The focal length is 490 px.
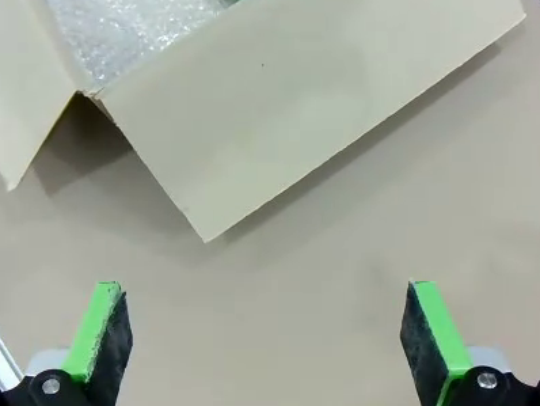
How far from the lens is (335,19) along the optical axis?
1.068ft

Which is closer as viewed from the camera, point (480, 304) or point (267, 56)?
point (267, 56)

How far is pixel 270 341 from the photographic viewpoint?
0.376 m

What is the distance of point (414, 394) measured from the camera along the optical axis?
371mm

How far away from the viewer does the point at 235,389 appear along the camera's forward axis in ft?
1.218

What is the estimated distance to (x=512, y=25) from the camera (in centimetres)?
37.4

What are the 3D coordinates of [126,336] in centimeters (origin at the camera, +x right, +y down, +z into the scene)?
(-4.2, 3.9, 13.6)

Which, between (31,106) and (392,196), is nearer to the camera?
(31,106)

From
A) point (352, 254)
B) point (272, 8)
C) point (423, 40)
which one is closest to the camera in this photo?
point (272, 8)

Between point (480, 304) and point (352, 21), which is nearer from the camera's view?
point (352, 21)

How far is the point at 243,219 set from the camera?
386 millimetres

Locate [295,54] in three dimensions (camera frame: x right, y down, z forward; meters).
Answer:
(0.017, -0.101, 0.325)

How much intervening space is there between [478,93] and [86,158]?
34.3 cm

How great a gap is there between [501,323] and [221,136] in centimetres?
27.5

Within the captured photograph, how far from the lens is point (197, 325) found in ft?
1.237

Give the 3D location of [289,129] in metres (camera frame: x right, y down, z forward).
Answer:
(0.014, -0.051, 0.342)

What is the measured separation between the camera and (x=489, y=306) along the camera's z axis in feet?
1.243

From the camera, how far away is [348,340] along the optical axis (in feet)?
1.233

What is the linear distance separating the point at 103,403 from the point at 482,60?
41.4cm

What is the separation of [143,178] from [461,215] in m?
0.263

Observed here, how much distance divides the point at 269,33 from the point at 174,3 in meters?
0.130

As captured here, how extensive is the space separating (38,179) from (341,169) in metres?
0.255

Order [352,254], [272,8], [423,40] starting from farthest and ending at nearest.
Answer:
[352,254], [423,40], [272,8]
